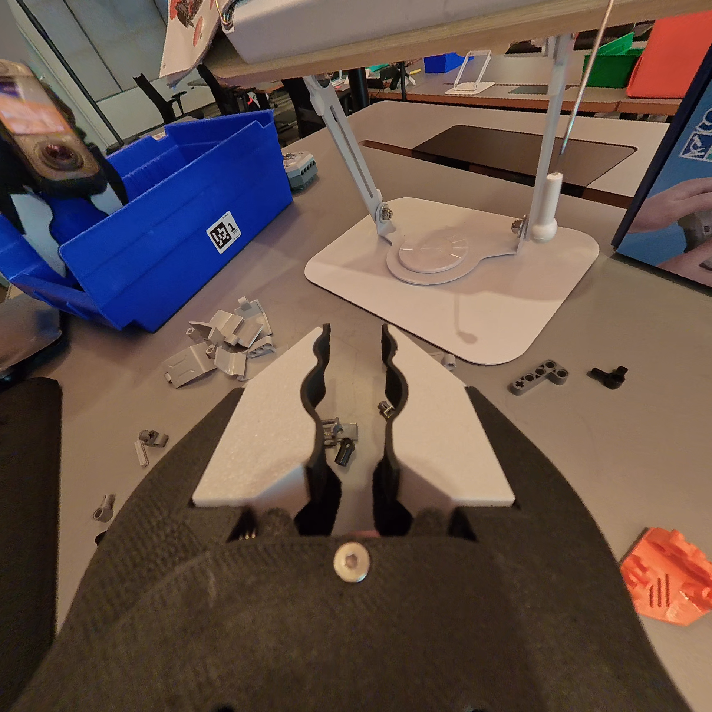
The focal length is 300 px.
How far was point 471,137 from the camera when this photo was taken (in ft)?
1.404

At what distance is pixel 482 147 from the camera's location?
400 millimetres

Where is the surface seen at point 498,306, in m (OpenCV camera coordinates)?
(0.108, -0.038, 0.226)

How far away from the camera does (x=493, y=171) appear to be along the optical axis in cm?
36.3

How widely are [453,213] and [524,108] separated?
1786 millimetres

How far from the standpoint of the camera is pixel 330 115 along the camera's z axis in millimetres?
215

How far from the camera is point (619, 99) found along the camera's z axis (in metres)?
1.126

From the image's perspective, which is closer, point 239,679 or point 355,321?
point 239,679

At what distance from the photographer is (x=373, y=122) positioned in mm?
564

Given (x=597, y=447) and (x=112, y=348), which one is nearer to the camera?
(x=597, y=447)

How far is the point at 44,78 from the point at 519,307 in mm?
7332

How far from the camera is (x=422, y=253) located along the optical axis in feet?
0.891

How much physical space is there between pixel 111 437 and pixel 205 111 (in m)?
6.678

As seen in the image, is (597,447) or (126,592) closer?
(126,592)

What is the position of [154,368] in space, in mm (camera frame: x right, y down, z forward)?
(-185, 11, 274)

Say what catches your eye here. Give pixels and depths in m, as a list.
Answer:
- worktop [577, 443]: 0.160 m

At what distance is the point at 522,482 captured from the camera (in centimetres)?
6.7

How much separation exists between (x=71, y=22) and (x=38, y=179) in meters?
7.358
